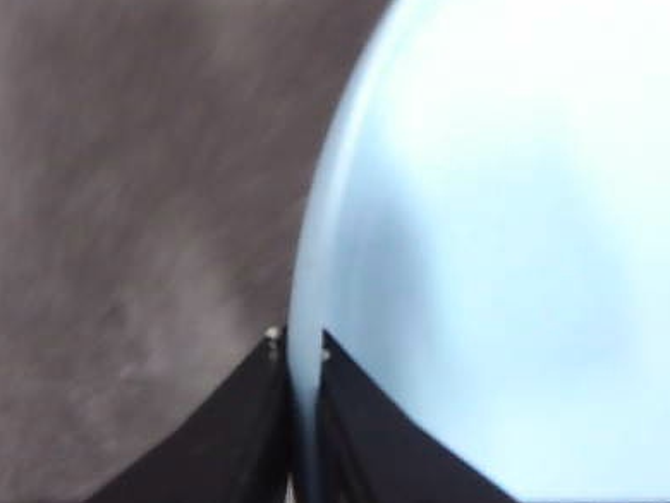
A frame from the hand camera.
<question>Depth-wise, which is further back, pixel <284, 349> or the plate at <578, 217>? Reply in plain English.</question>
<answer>The plate at <578, 217>, I'd say.</answer>
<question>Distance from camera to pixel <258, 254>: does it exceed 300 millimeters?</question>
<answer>no</answer>
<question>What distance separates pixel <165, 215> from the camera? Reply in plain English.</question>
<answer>The depth is 211 millimeters.</answer>
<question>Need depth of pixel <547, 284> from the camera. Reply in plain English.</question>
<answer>About 182 millimeters.</answer>
